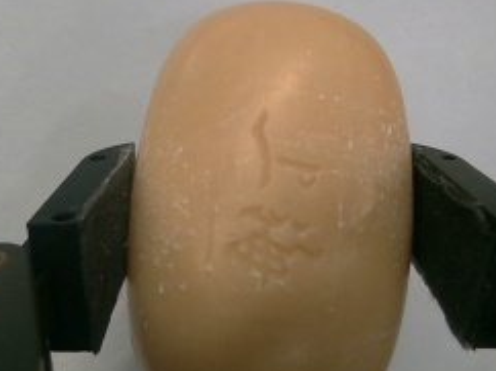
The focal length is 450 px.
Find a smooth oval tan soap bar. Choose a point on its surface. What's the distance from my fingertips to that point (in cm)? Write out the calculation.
Where the fingertips would meet: at (259, 167), depth ≈ 10.8 cm
Smooth oval tan soap bar: at (271, 242), depth ≈ 7.6 cm
Ahead = object depth - fingertip depth = 7.6 - 10.8 = -3.2 cm
Right of the fingertips ≈ 0.1 cm
Down from the fingertips ≈ 1.4 cm
Distance = sqrt(ahead^2 + right^2 + down^2) = sqrt((-3.2)^2 + 0.1^2 + 1.4^2) = 3.5 cm
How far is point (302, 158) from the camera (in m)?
0.078
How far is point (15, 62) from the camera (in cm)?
15.4
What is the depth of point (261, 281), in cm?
7.6
